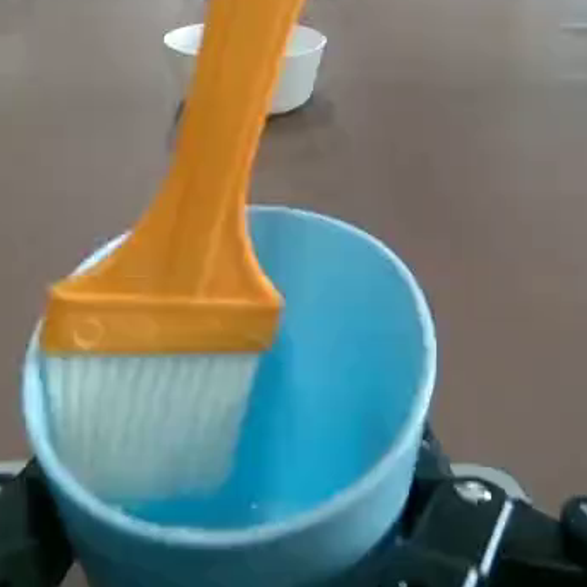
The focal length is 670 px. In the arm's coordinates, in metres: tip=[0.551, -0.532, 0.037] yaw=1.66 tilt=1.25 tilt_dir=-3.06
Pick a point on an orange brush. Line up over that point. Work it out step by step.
Orange brush: at (235, 89)
Going straight down, the gripper lands at: (253, 418)
Offset right in the picture ≈ 0.000 m
Offset up in the picture ≈ -0.020 m, ignoring height (the point only appears above the landing spot because of the viewpoint)
Picture right, in the arm's axes = (cos(yaw), sin(yaw)) = (cos(1.66), sin(1.66)) = (-0.089, 0.996)
Picture up, in the arm's axes = (-sin(yaw), cos(yaw)) = (-0.996, -0.089)
Move = offset right × picture right + offset up × picture up = 0.000 × (-0.089, 0.996) + (-0.020) × (-0.996, -0.089) = (0.020, 0.002) m
Target = tip + move = (0.551, -0.532) + (0.020, 0.002) = (0.571, -0.530) m
Distance to move = √(0.020² + 0.002²) = 0.02010 m
Lined up before moving (within 0.02 m)? 0.02010 ≥ 0.02, so no
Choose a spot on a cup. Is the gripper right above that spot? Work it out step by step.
Cup: at (329, 373)
Going straight down, the gripper lands at: (253, 418)
Offset right in the picture ≈ 0.017 m
Offset up in the picture ≈ -0.005 m, ignoring height (the point only appears above the landing spot because of the viewpoint)
Picture right, in the arm's axes = (cos(yaw), sin(yaw)) = (cos(1.66), sin(1.66)) = (-0.089, 0.996)
Picture up, in the arm's axes = (-sin(yaw), cos(yaw)) = (-0.996, -0.089)
Move = offset right × picture right + offset up × picture up = 0.017 × (-0.089, 0.996) + (-0.005) × (-0.996, -0.089) = (0.003, 0.017) m
Target = tip + move = (0.551, -0.532) + (0.003, 0.017) = (0.554, -0.515) m
Distance to move = √(0.003² + 0.017²) = 0.017 m
Lined up (within 0.02 m)? 0.017 < 0.02, so yes
